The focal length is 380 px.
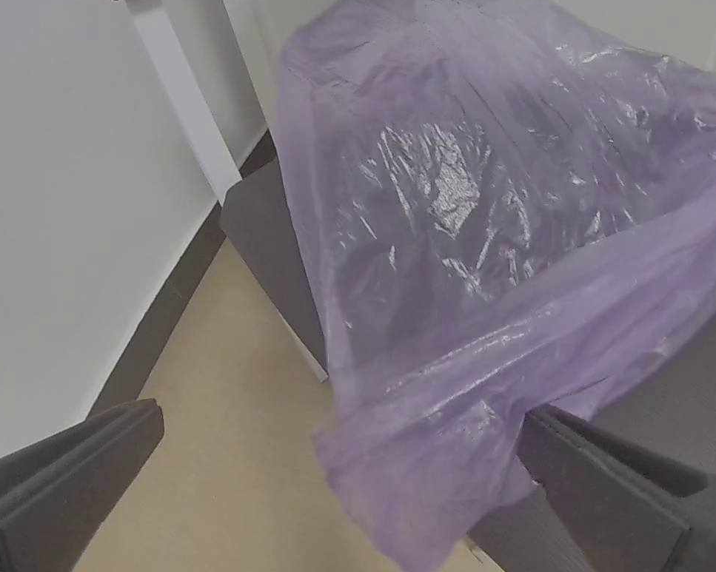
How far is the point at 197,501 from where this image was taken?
566 mm

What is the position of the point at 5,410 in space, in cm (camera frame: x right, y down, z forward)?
(-52.0, 21.2, 43.9)

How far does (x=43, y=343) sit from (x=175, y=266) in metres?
0.322

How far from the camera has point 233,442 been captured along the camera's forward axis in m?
0.620

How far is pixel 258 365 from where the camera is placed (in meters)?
0.701

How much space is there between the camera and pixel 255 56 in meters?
0.544

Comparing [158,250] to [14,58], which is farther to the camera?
[158,250]

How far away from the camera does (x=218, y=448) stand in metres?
0.616

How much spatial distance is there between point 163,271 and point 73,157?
0.304m

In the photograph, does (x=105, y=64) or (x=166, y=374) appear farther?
(x=166, y=374)

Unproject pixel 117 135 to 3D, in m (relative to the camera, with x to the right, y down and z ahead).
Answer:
(-0.432, -0.258, 0.572)

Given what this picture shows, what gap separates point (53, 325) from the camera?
0.512 metres

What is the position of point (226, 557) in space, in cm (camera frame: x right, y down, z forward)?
(-18.9, 41.9, 50.9)

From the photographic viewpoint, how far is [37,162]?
0.437 metres

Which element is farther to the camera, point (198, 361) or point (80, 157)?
point (198, 361)

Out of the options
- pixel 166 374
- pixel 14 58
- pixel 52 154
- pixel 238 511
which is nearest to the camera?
pixel 14 58

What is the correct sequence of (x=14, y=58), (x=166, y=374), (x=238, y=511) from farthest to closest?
(x=166, y=374)
(x=238, y=511)
(x=14, y=58)

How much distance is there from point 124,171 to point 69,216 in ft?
0.468

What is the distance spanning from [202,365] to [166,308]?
14.6cm

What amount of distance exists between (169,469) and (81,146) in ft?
1.860

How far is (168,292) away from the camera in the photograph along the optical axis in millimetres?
756

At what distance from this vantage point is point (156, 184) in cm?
68.7

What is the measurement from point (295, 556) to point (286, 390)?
0.883 ft
